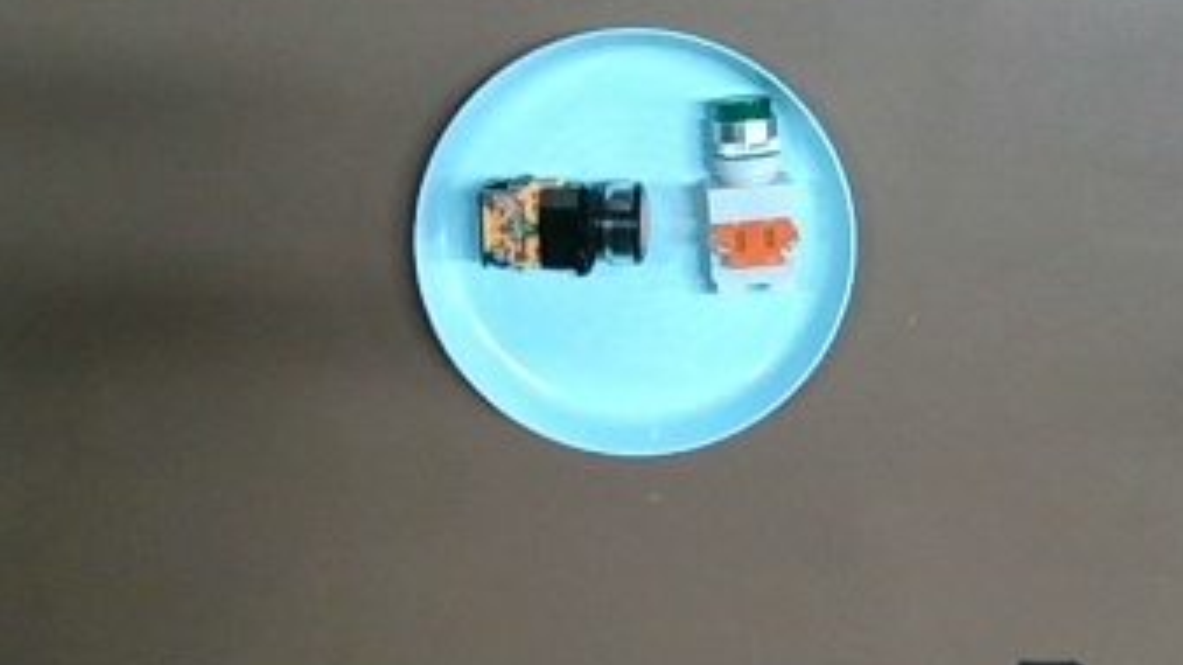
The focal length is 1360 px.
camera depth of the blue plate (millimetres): 591
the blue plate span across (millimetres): 185
